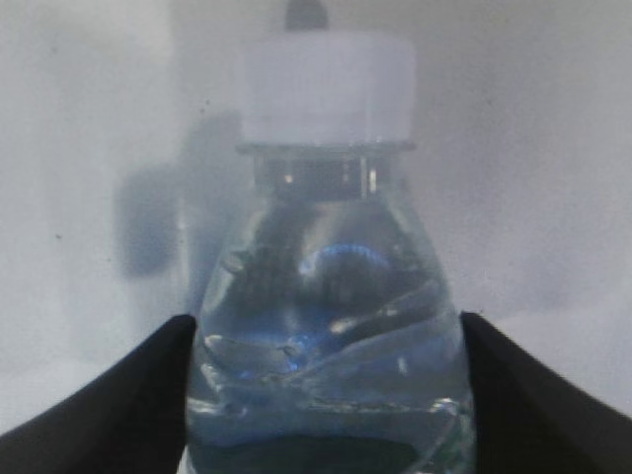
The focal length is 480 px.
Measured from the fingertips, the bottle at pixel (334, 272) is 2 centimeters away.
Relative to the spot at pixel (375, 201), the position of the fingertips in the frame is lower.
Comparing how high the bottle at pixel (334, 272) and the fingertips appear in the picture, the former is higher.
